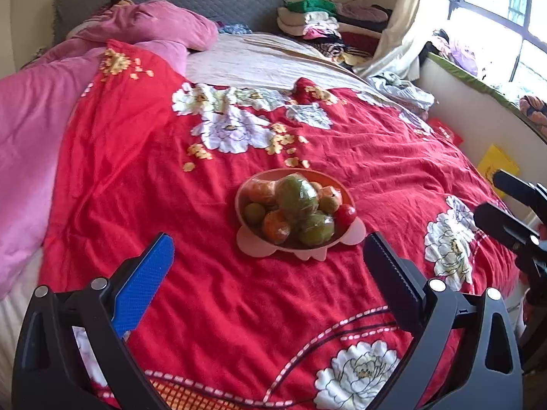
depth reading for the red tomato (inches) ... 11
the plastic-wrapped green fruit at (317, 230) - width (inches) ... 2
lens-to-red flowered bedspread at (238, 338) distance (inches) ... 7
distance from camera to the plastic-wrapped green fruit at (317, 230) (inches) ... 10
